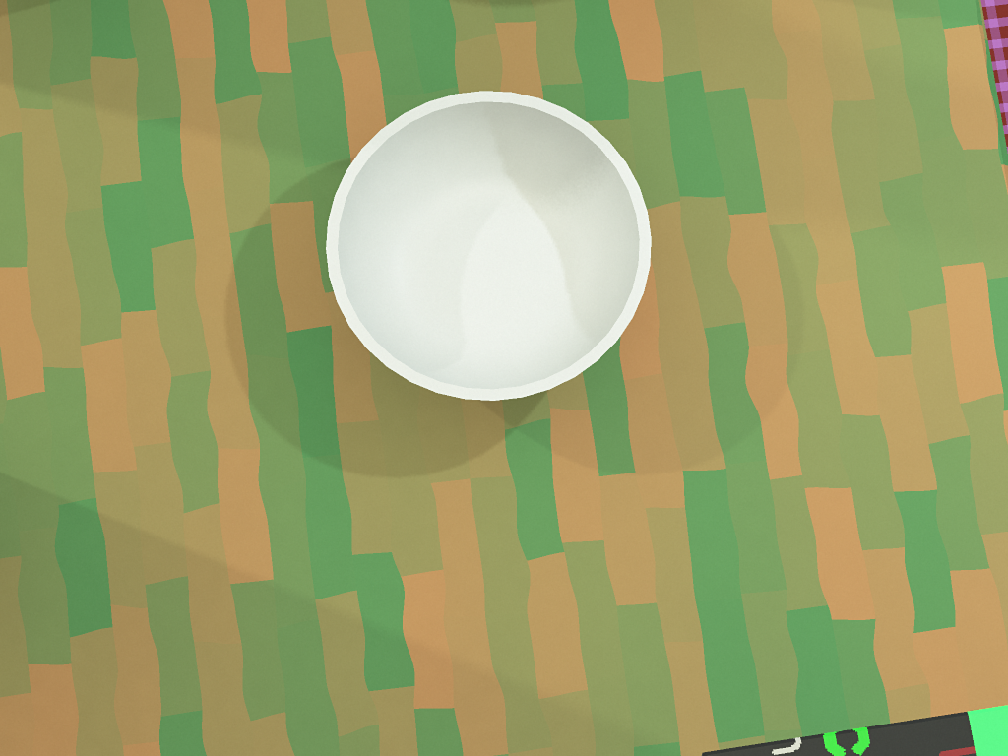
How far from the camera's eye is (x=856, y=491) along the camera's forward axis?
3.177ft

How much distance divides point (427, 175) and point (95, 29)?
0.330 ft

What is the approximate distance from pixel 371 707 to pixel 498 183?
143mm

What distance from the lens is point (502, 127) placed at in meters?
0.979

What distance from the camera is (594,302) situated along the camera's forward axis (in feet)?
3.191

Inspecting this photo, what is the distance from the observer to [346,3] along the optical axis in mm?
1006

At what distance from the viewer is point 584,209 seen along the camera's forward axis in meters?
0.980

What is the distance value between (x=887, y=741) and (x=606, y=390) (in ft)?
0.855

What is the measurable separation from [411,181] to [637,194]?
0.061 metres

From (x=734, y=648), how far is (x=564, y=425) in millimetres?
73

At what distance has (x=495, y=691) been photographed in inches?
37.57

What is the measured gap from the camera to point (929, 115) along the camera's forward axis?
0.997m

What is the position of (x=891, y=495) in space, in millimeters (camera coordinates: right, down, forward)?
(100, 31, 968)

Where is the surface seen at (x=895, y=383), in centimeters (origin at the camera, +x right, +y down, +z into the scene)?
(10.2, 0.1, 97.6)

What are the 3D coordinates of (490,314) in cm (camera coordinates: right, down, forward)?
(-0.3, -1.7, 97.8)

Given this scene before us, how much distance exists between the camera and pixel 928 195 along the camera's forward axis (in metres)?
0.991

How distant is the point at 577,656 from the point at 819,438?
86mm

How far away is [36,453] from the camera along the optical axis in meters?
0.972
